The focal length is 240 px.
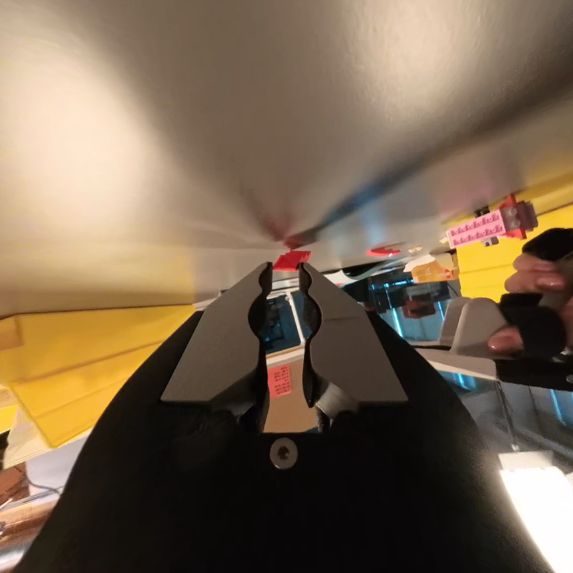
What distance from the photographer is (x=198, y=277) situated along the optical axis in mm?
204

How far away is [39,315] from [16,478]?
6816 millimetres

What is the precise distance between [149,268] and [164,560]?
13.4 centimetres

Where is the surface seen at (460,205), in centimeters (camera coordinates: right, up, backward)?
(11.7, 5.4, -16.1)

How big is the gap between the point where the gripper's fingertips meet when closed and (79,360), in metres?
0.20

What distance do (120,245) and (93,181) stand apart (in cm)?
4.7

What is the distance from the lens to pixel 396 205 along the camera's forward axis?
0.421ft

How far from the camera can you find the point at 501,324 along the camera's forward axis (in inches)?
7.09

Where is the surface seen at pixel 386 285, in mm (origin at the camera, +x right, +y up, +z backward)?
(1951, 14, -4671)

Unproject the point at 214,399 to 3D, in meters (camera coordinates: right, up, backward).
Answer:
(-0.019, -0.030, -0.064)

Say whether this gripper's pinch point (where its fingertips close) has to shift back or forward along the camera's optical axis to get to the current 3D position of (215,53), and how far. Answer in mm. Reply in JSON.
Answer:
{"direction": "back", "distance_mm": 117}

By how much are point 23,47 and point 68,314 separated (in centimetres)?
25.3

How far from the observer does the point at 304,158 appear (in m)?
0.07

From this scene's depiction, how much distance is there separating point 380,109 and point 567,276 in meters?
0.22

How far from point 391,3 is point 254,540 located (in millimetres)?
85

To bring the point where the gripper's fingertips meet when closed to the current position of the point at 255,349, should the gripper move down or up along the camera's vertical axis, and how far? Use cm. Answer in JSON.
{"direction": "down", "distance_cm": 3.4}

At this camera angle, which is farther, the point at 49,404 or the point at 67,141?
the point at 49,404

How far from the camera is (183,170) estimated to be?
6.1 centimetres

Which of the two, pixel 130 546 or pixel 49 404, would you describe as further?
pixel 49 404

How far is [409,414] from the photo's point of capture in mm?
61

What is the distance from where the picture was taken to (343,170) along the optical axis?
7.9 centimetres

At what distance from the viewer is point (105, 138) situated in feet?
0.15

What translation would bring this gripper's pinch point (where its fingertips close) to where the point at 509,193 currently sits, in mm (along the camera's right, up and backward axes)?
(146, 47, -4)

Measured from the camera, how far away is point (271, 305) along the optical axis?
4.95 meters

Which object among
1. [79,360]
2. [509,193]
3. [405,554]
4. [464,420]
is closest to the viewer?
[405,554]

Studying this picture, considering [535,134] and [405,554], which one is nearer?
[405,554]

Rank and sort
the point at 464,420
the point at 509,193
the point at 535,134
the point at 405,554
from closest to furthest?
1. the point at 405,554
2. the point at 464,420
3. the point at 535,134
4. the point at 509,193
